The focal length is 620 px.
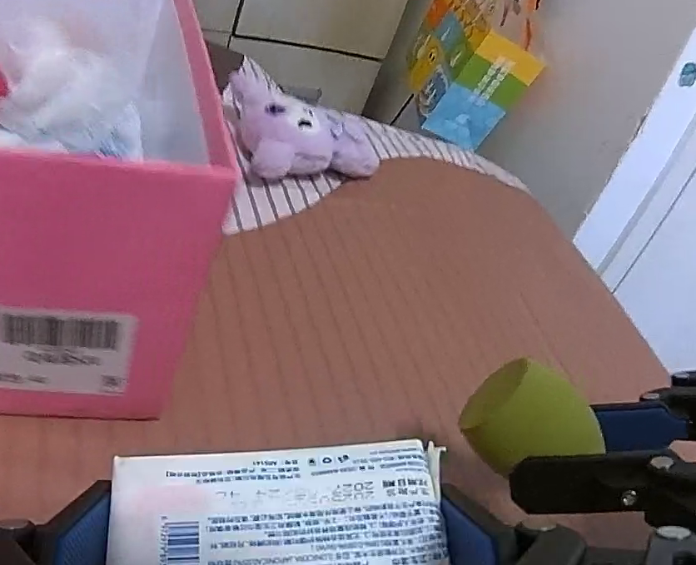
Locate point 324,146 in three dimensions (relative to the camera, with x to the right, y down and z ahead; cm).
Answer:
(-1.4, -8.8, 39.7)

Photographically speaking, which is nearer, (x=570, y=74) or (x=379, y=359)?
(x=379, y=359)

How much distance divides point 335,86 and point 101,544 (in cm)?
125.1

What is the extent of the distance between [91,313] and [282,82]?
44.24 inches

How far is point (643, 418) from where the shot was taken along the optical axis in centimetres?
21.2

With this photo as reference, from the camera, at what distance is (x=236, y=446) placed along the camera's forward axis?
0.226m

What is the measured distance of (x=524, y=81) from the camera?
2.815 ft

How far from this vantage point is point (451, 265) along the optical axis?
39.7 centimetres

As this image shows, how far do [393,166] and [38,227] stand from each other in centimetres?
36.0

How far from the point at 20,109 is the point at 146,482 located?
0.235 metres

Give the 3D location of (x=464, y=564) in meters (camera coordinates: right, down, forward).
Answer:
(0.025, 0.056, 0.116)

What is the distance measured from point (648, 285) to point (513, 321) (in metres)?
0.683

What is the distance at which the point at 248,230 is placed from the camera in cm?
34.1

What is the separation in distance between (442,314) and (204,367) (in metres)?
0.152

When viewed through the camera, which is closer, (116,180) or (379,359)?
(116,180)

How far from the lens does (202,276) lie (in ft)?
0.582

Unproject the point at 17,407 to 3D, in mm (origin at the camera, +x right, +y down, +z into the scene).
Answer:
(-115, 42, 191)

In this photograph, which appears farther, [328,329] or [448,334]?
[448,334]

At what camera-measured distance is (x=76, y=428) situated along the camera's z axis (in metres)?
0.203

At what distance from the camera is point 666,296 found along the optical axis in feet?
3.176

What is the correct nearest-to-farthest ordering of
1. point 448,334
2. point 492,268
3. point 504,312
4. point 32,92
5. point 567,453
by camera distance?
point 567,453 → point 32,92 → point 448,334 → point 504,312 → point 492,268

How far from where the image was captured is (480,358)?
0.333 meters

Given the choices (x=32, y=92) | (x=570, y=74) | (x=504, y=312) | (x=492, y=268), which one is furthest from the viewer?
(x=570, y=74)
